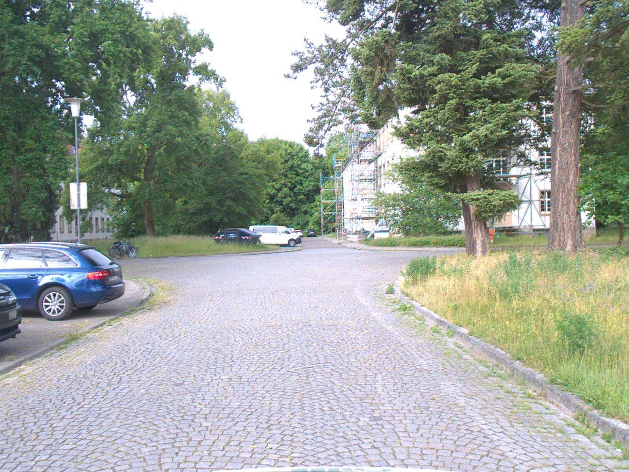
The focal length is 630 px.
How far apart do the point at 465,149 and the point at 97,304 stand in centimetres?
1170

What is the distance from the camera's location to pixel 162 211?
6271cm

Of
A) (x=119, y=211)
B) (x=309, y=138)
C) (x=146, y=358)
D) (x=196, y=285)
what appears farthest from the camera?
(x=119, y=211)

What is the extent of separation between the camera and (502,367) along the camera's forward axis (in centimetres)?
747

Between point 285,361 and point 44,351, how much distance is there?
3.97 m

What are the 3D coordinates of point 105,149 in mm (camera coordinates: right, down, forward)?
(-20966, -8239, 63272)

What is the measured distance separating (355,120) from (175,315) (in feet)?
47.2

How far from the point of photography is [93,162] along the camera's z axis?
6001 cm

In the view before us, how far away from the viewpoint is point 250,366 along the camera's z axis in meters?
7.33

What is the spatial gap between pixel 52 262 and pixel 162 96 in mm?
52119

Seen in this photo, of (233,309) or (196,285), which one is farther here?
(196,285)

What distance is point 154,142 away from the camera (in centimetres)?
5859

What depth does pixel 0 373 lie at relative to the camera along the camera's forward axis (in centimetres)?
773

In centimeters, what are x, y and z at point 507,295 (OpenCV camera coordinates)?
(323, 94, 1067)

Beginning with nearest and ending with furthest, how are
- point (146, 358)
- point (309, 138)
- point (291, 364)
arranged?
point (291, 364) < point (146, 358) < point (309, 138)

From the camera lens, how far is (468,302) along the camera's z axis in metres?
11.2

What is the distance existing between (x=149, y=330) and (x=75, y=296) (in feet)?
8.22

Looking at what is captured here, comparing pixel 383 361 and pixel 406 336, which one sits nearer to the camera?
pixel 383 361

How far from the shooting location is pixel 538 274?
42.2 feet

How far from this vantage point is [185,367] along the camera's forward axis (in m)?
7.36

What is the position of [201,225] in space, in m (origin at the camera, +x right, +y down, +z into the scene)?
(-14.17, -1.25, 79.72)

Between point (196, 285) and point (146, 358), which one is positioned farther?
point (196, 285)

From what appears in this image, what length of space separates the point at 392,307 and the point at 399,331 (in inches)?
138
